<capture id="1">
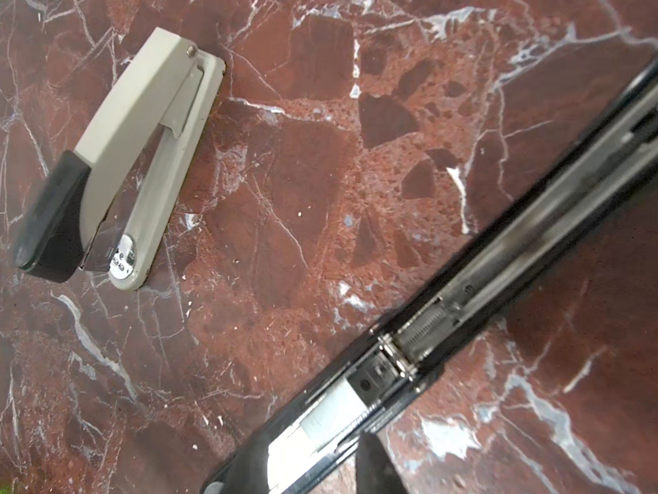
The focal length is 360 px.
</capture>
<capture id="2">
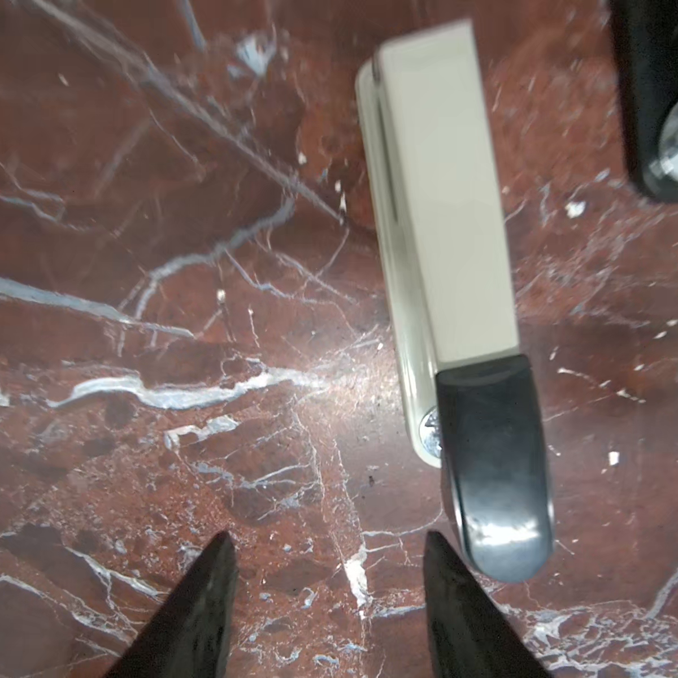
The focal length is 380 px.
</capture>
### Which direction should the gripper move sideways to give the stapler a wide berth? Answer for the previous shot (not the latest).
right

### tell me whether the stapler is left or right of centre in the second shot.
right

